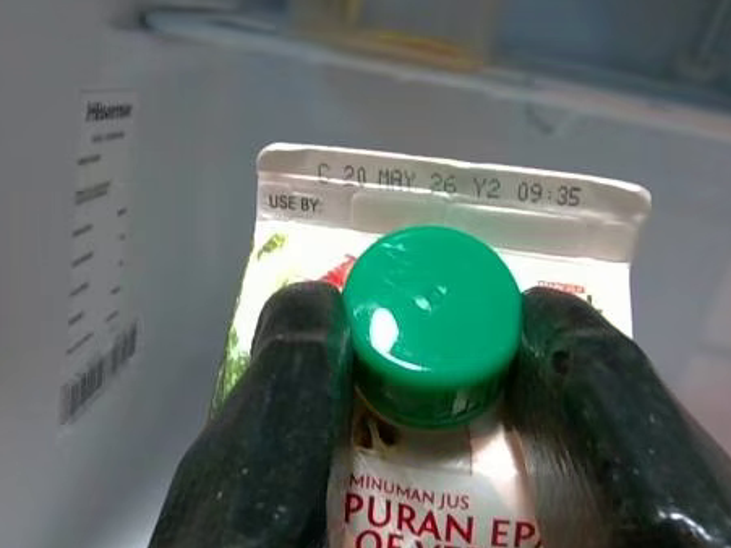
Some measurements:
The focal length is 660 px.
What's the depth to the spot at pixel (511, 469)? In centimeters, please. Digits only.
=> 9.7
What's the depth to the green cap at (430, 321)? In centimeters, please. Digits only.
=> 9.2
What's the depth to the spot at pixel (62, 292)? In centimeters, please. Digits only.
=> 21.0
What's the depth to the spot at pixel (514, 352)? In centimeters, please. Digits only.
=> 9.1
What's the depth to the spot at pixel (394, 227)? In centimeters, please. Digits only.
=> 11.6
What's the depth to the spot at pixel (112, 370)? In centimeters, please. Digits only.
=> 25.9
